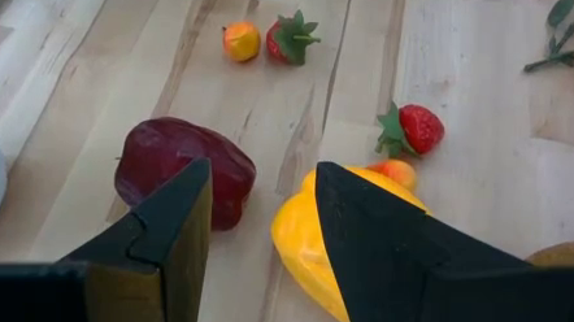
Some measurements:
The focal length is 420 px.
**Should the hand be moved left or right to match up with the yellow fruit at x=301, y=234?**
right

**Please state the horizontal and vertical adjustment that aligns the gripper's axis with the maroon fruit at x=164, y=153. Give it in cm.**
4.6 centimetres to the left, then 5.3 centimetres down

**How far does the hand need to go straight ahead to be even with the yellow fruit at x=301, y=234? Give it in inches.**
2.9 inches

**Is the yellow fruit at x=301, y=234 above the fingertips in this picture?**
no

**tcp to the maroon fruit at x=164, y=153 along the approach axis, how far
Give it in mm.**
119 millimetres

